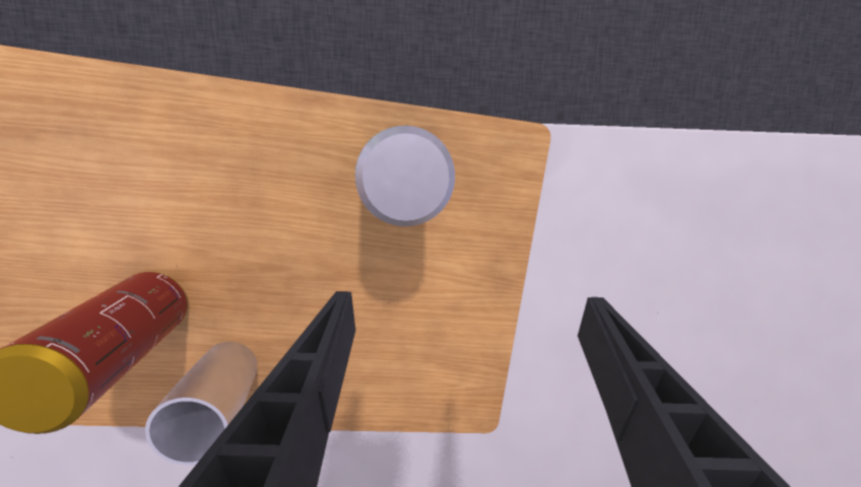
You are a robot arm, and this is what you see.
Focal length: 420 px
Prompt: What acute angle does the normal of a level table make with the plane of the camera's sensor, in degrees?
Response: 74

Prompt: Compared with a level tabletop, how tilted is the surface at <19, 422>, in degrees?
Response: 0

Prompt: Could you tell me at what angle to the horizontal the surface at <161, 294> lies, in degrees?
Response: 90

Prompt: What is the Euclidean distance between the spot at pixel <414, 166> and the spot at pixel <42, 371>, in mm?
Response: 219

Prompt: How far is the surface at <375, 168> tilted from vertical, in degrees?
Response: 90

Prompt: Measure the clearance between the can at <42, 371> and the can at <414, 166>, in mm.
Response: 174

